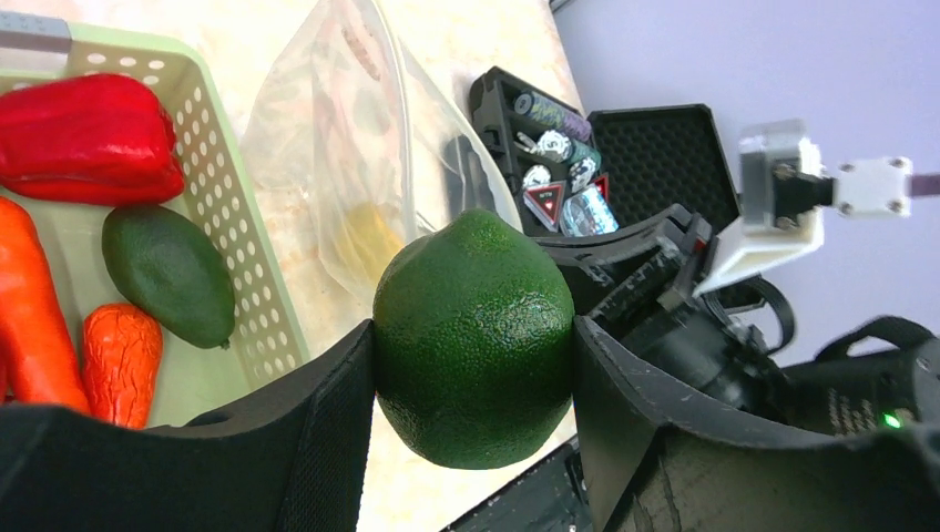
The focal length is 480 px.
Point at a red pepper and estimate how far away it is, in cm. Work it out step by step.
Location: (87, 126)
Edges: (92, 75), (92, 203)
Span in pixels = 203 - 75 = 128 px
Physical span ≈ 7.2 cm
Depth = focal length × physical span / span in pixels = 480 × 7.2 / 128 = 27.0 cm
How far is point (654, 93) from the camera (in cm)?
82.5
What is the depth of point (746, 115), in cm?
73.3
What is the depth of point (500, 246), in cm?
13.1
